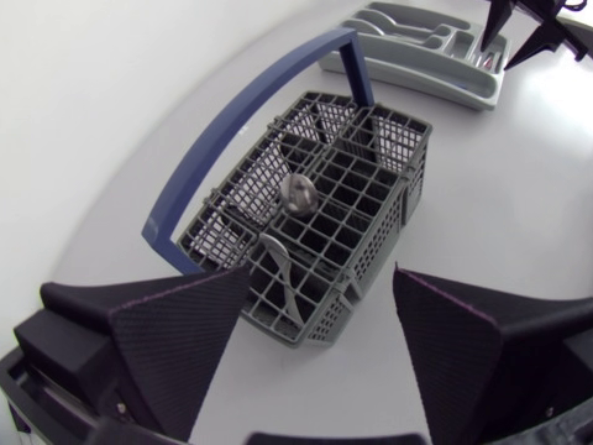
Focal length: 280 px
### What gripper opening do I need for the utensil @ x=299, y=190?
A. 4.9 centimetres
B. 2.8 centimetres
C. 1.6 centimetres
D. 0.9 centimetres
B. 2.8 centimetres

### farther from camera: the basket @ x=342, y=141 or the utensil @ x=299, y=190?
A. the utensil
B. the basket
B. the basket

